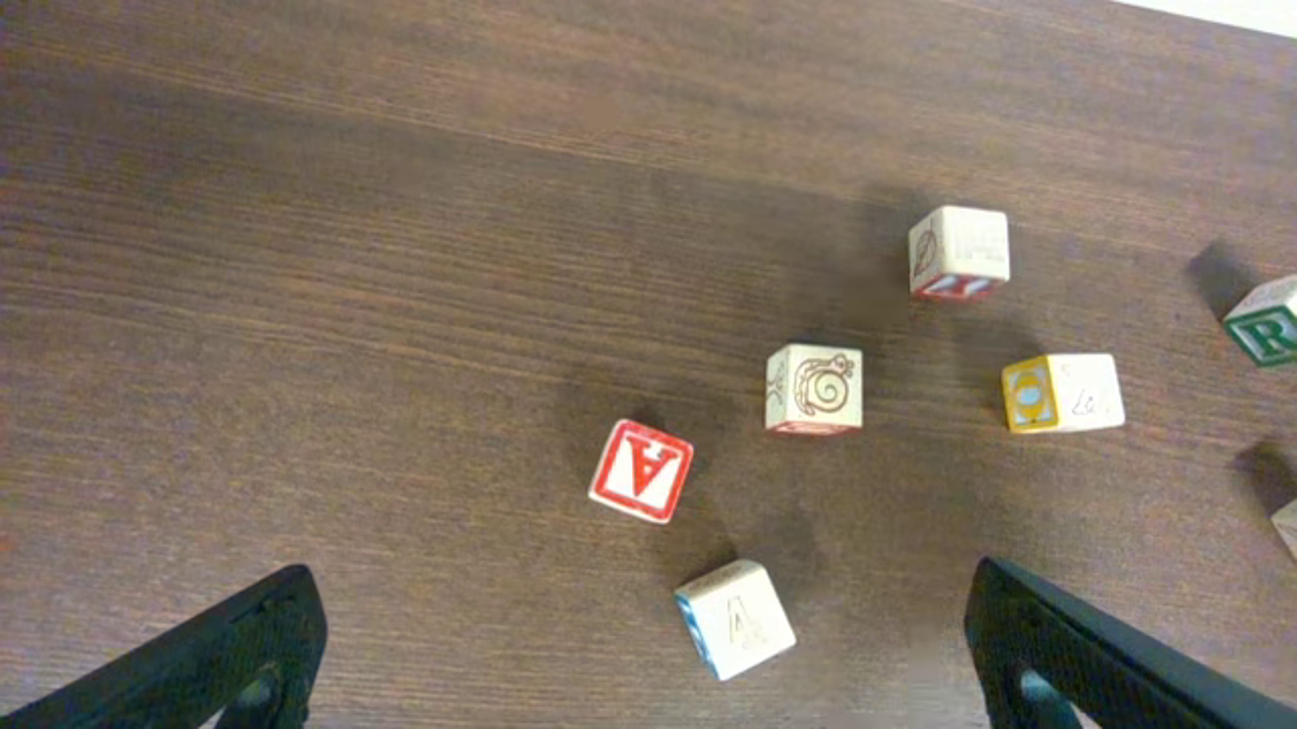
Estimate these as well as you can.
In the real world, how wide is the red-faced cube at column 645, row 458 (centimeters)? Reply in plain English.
The red-faced cube at column 645, row 458 is approximately 3.0 centimeters in width.

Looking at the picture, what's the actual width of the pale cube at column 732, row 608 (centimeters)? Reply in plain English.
The physical width of the pale cube at column 732, row 608 comes out to 3.3 centimeters.

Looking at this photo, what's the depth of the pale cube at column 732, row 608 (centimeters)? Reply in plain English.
The pale cube at column 732, row 608 has a depth from the camera of 23.5 centimeters.

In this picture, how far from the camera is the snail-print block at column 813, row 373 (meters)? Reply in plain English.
The distance from the camera to the snail-print block at column 813, row 373 is 0.258 meters.

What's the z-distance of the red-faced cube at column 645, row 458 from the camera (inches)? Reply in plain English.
Seen from the camera, the red-faced cube at column 645, row 458 lies at a depth of 9.6 inches.

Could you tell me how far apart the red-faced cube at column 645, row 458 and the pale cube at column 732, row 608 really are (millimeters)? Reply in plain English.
In the real scene, the red-faced cube at column 645, row 458 and the pale cube at column 732, row 608 are separated by 62 millimeters, point to point.

